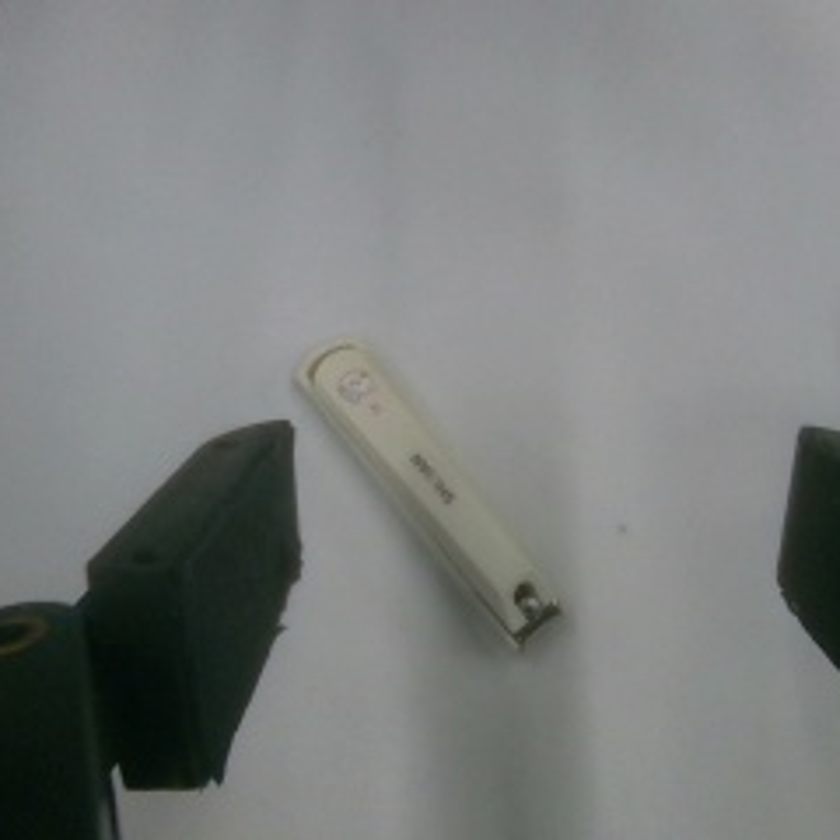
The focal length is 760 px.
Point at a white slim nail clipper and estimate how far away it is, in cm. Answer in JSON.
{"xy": [341, 376], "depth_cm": 15.6}
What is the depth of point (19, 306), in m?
0.154
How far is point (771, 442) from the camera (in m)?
0.167
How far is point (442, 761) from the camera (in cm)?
13.8
